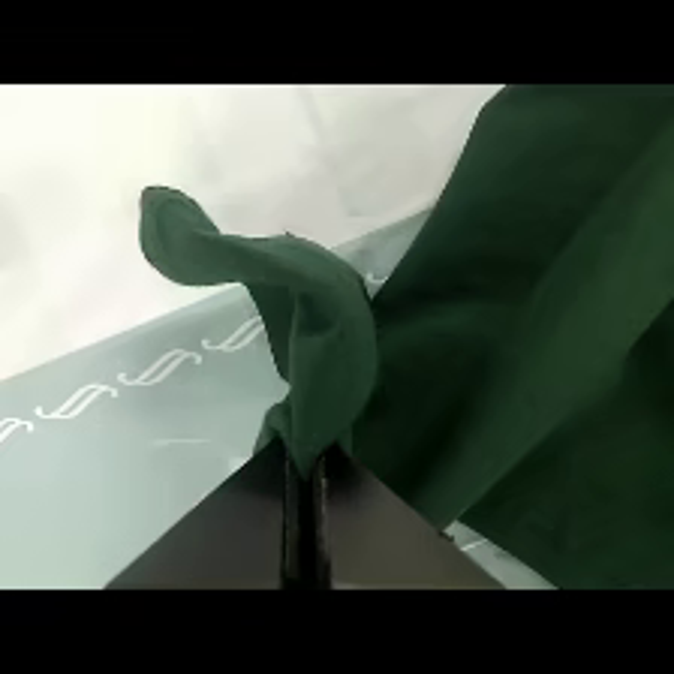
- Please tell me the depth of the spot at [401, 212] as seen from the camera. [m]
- Depth: 0.286m.
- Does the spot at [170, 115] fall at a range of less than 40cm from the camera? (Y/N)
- Y
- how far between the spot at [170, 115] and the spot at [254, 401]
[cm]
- They're about 11.5cm apart.
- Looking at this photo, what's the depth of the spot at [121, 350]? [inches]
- I'd say 11.0in.
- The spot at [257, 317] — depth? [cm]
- It's about 28.3cm away.
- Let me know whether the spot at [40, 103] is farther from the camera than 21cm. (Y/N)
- Y
